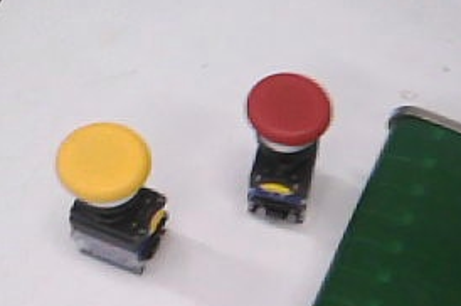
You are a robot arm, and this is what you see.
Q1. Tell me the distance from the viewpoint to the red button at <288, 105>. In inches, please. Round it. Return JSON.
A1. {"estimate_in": 14}

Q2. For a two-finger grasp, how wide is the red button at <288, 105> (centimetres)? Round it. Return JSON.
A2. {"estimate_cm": 4}

